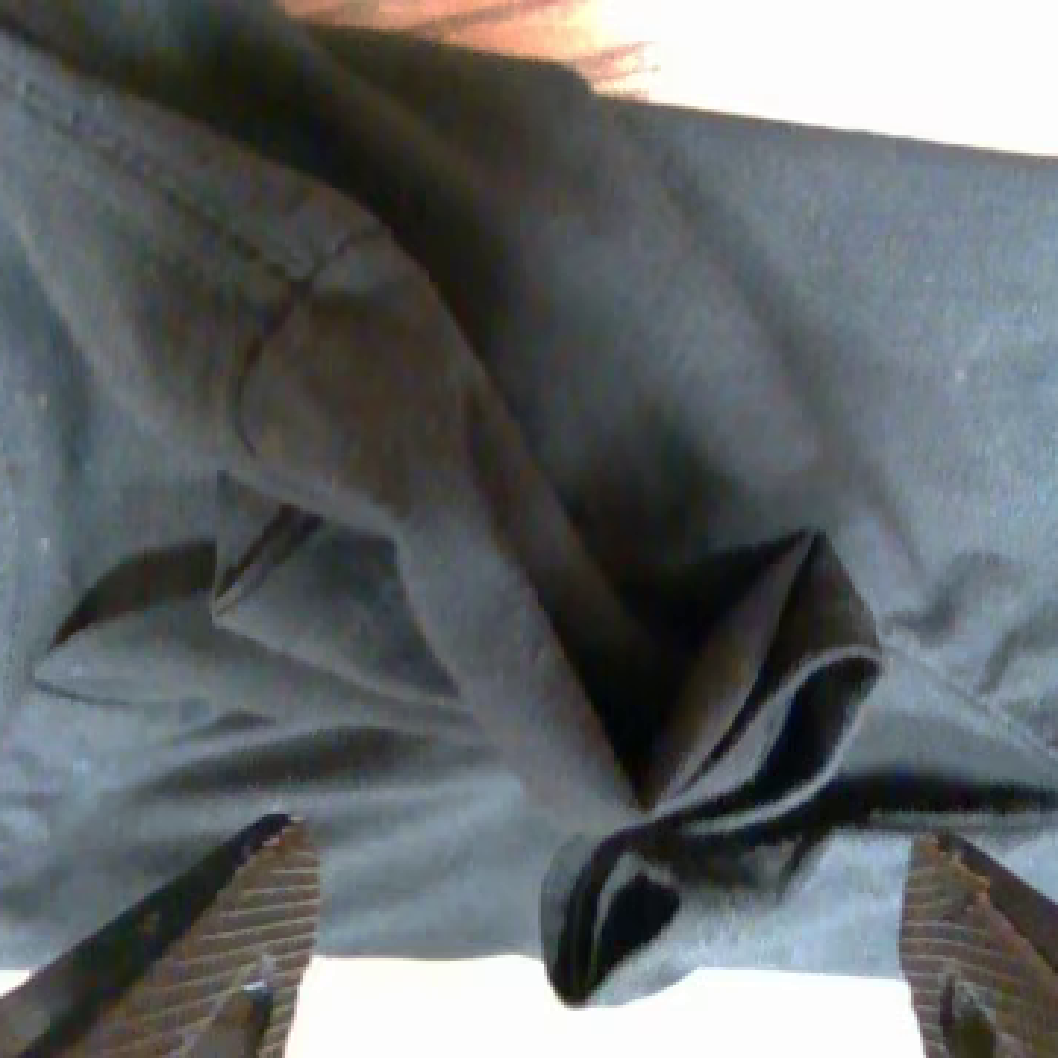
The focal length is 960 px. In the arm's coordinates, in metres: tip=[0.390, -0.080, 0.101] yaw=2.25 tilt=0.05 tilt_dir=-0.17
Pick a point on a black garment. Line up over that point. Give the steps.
Black garment: pixel (645, 501)
Going straight down, the gripper lands at: (631, 471)
Gap right in the picture ≈ 0.003 m
Gap up in the picture ≈ -0.006 m
Picture right, in the arm's axes = (cos(yaw), sin(yaw)) = (cos(2.25), sin(2.25)) = (-0.628, 0.778)
Picture up, in the arm's axes = (-sin(yaw), cos(yaw)) = (-0.778, -0.628)
Move = gap right × picture right + gap up × picture up = 0.003 × (-0.628, 0.778) + (-0.006) × (-0.778, -0.628) = (0.003, 0.006) m
Target = tip + move = (0.390, -0.080) + (0.003, 0.006) = (0.393, -0.074) m
Length of the move = √(0.003² + 0.006²) = 0.007 m
Lined up before the move (within 0.02 m)? 0.007 < 0.02, so yes
